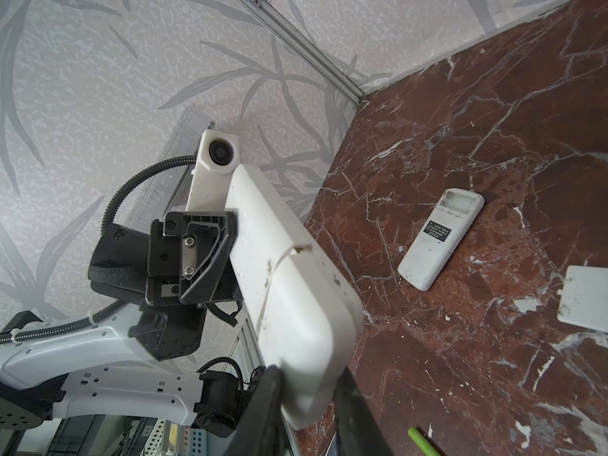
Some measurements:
The small remote at (438, 240) appears at a camera distance of 0.34 m.
Depth-wise, the spot at pixel (94, 85) exceeds the spot at pixel (328, 275) by 0.49 m.
In camera coordinates, the spot at pixel (411, 271) has a depth of 0.35 m.
The range from the camera to the loose white cover at (592, 300) is 0.21 m.
The range from the camera to the spot at pixel (576, 260) is 0.23 m.
